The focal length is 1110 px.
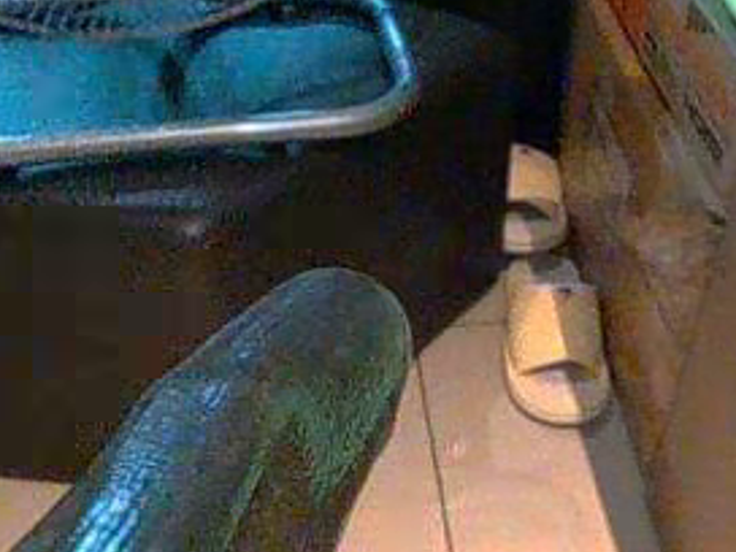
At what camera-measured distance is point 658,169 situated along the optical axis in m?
0.824

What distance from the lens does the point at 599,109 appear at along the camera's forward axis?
97.2 cm

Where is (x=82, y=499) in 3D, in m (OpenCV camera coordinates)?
(-0.017, 0.014, 0.071)

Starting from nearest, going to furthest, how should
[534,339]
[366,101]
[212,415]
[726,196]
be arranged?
[212,415] < [726,196] < [366,101] < [534,339]

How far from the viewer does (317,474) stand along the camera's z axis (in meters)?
0.082

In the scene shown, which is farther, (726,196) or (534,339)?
(534,339)

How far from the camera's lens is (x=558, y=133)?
1112mm

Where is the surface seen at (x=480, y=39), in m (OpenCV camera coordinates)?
(0.093, -0.193, 0.895)

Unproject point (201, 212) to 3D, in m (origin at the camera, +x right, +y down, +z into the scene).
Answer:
(-0.105, -0.041, 0.748)

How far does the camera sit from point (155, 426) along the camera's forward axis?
76mm

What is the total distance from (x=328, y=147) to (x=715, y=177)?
0.272 metres

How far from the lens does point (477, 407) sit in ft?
3.173

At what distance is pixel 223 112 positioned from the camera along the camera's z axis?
0.800m

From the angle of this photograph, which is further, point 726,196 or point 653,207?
point 653,207

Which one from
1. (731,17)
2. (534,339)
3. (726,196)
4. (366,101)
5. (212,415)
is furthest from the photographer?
(534,339)

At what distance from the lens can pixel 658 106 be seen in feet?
2.708

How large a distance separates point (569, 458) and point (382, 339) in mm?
858

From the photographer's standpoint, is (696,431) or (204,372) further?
(696,431)

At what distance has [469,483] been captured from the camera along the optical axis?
91.6cm

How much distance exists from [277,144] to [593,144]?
1.104 ft

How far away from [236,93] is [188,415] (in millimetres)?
759

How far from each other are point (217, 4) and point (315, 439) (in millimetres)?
827

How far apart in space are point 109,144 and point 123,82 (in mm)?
84
